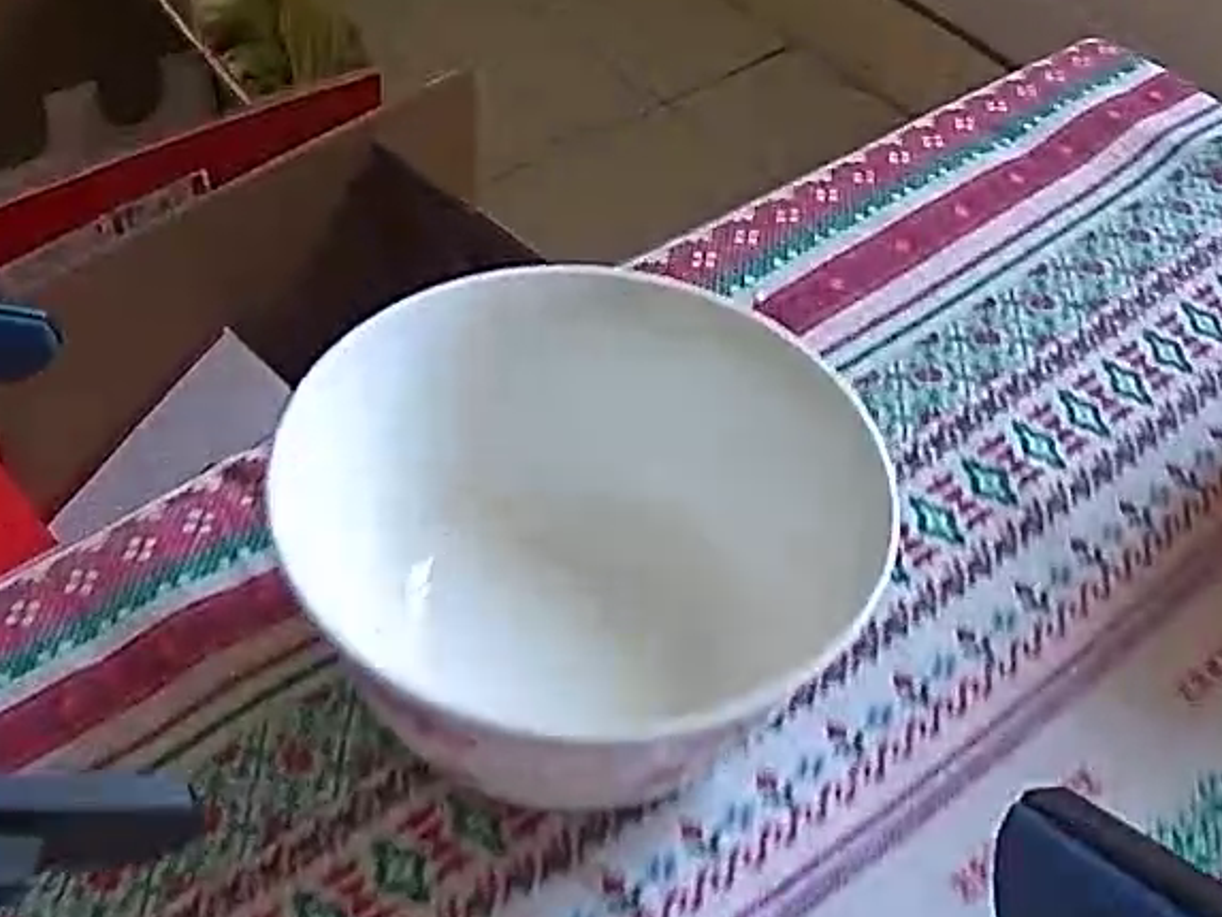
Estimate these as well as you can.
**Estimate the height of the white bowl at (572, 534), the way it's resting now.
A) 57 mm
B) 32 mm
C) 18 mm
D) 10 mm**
A

